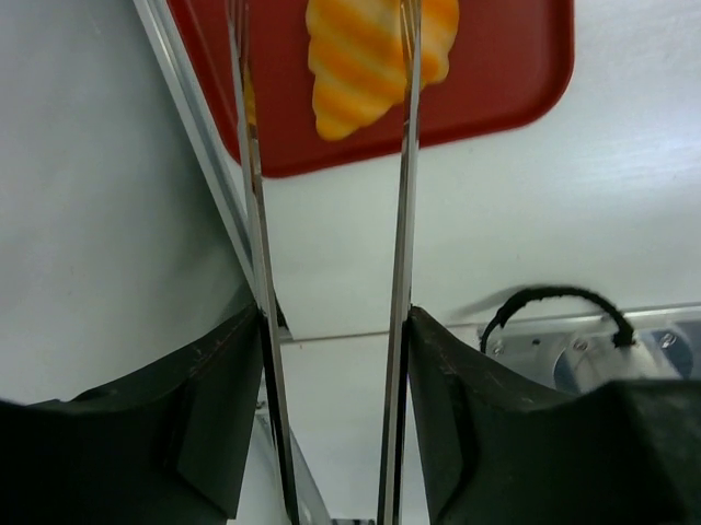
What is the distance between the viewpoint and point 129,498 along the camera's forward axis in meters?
0.064

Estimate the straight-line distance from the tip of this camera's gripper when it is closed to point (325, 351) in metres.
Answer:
0.241

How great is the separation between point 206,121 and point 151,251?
0.364 ft

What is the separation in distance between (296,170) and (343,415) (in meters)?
0.250

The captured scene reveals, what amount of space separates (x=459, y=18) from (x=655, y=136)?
0.141 metres

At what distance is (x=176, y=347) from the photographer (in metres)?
0.361

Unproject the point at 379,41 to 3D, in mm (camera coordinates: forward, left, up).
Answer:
(212, -12, 110)

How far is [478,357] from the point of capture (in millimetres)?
97

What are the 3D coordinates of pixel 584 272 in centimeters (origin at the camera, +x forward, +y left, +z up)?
(31.5, -17.0, -0.7)

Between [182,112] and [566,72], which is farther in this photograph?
[182,112]

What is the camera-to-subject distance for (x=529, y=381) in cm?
8.3

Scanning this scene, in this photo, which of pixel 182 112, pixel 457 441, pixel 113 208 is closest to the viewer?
pixel 457 441

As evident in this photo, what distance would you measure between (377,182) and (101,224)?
193mm

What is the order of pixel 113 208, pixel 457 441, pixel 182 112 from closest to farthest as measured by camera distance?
pixel 457 441
pixel 113 208
pixel 182 112

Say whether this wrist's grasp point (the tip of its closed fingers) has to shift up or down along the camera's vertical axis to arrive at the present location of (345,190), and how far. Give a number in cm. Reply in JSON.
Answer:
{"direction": "up", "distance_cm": 7.0}

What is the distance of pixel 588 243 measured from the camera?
0.994 feet

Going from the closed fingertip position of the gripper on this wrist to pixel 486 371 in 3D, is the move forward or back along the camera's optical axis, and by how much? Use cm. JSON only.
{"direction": "back", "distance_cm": 6.1}

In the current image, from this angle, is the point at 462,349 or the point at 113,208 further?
the point at 113,208

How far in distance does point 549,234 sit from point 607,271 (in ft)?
0.178

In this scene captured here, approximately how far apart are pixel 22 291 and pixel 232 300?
23.0cm

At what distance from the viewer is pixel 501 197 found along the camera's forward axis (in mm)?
295

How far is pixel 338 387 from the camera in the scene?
403mm

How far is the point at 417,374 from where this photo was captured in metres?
0.126

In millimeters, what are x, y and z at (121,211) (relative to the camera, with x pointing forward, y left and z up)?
(311, 170, 38)

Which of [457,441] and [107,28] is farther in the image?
[107,28]

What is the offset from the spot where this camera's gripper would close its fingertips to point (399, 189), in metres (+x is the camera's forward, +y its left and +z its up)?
(0.153, -0.038, 0.070)

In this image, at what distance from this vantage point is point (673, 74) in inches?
9.61
